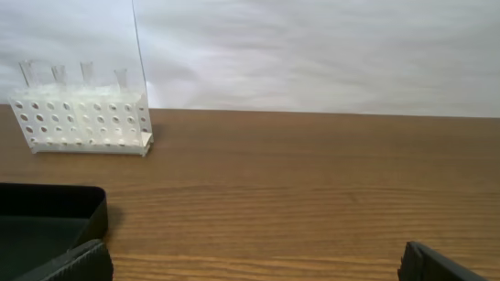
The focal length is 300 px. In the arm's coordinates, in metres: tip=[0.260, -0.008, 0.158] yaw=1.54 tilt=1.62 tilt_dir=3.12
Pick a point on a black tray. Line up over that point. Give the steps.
Black tray: pixel (29, 221)
Spot straight below the gripper: below the picture
Error right in the picture ≈ -0.265 m
Error up in the picture ≈ 0.167 m
Picture right, in the arm's axes = (cos(yaw), sin(yaw)) = (cos(1.54), sin(1.54)) = (0.031, 1.000)
Picture up, in the arm's axes = (-sin(yaw), cos(yaw)) = (-1.000, 0.031)
Move = error right · picture right + error up · picture up = -0.265 · (0.031, 1.000) + 0.167 · (-1.000, 0.031) = (-0.175, -0.260) m
New position = tip + move = (0.260, -0.008) + (-0.175, -0.260) = (0.085, -0.268) m
Distance to move = √((-0.175)² + (-0.260)²) = 0.313 m
Already lined up (within 0.02 m)? 0.313 ≥ 0.02, so no
